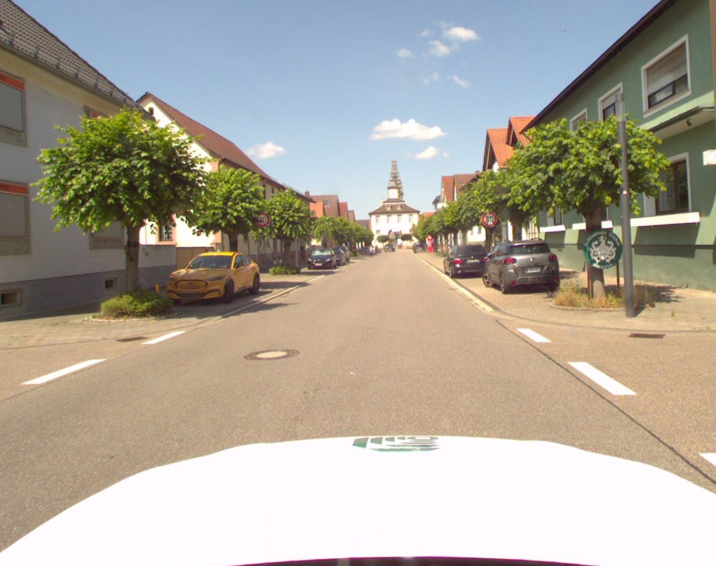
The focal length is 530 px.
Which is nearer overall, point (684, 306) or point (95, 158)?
point (684, 306)

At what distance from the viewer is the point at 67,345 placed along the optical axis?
33.7ft

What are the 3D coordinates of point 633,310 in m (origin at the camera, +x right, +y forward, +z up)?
(5.54, 10.33, -0.53)

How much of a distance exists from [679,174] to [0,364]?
18377mm

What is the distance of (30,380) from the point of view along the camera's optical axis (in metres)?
7.06

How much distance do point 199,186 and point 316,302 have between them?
194 inches

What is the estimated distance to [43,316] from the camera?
14.5 meters

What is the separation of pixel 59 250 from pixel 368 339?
1210 cm

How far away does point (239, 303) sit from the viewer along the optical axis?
16927 millimetres

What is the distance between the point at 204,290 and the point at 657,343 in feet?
40.8

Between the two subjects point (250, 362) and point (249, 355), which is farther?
point (249, 355)

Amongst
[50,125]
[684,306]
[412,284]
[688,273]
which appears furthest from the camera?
[412,284]

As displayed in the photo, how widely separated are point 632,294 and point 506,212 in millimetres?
9182

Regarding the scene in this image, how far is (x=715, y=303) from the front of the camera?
11164 millimetres

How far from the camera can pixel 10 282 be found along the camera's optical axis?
14430 mm

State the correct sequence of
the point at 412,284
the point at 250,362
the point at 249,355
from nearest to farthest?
the point at 250,362, the point at 249,355, the point at 412,284

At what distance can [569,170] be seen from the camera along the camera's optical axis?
37.7 feet

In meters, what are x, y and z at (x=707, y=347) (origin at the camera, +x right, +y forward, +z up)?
(4.89, 7.19, -0.88)

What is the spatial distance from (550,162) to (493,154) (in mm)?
31035

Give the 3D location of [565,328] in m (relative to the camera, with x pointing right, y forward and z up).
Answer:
(3.87, 9.68, -0.81)

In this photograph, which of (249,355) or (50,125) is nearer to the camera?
(249,355)

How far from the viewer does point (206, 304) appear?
1679 cm

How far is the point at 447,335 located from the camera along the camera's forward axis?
8.74m
